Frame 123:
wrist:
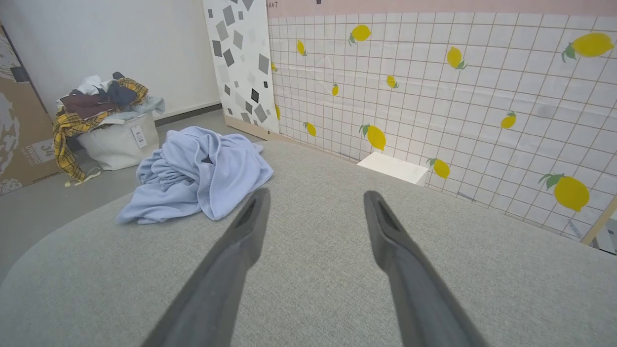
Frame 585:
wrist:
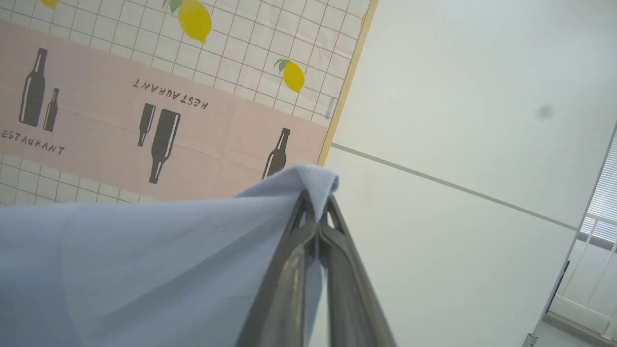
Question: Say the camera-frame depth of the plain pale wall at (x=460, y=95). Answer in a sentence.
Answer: The depth of the plain pale wall at (x=460, y=95) is 834mm.

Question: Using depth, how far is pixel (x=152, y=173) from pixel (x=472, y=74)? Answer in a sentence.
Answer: Measured in 3D, the distance from pixel (x=152, y=173) to pixel (x=472, y=74) is 1050mm.

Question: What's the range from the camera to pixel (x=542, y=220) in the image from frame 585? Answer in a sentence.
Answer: The camera sees pixel (x=542, y=220) in the image from frame 585 at a depth of 947mm.

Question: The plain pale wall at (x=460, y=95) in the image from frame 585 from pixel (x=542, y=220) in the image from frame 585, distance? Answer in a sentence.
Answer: As the crow flies, the plain pale wall at (x=460, y=95) in the image from frame 585 to pixel (x=542, y=220) in the image from frame 585 is 625mm.

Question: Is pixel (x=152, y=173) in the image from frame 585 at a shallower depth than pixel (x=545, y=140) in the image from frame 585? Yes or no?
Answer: Yes.

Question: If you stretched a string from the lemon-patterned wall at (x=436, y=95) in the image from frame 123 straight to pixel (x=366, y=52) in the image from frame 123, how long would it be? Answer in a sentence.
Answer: From the lemon-patterned wall at (x=436, y=95) in the image from frame 123 to pixel (x=366, y=52) in the image from frame 123 it is 281mm.

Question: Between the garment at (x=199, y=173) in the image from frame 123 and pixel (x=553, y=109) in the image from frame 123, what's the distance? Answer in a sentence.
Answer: A string stretched from the garment at (x=199, y=173) in the image from frame 123 to pixel (x=553, y=109) in the image from frame 123 would measure 823mm.

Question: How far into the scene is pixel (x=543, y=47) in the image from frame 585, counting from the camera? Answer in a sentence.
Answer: The depth of pixel (x=543, y=47) in the image from frame 585 is 853mm.

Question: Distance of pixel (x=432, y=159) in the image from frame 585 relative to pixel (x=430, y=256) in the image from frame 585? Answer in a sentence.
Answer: The distance of pixel (x=430, y=256) in the image from frame 585 from pixel (x=432, y=159) in the image from frame 585 is about 362mm.

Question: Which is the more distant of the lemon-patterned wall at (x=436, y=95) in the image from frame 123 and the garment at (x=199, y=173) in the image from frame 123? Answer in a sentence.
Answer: Of the lemon-patterned wall at (x=436, y=95) in the image from frame 123 and the garment at (x=199, y=173) in the image from frame 123, the one sitting further away is the lemon-patterned wall.

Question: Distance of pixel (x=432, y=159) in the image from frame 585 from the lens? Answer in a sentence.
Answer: The camera's distance to pixel (x=432, y=159) in the image from frame 585 comes out to 851mm.

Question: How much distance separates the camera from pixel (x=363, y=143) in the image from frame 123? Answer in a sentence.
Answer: Relative to the camera, pixel (x=363, y=143) in the image from frame 123 sits at a depth of 1018mm.

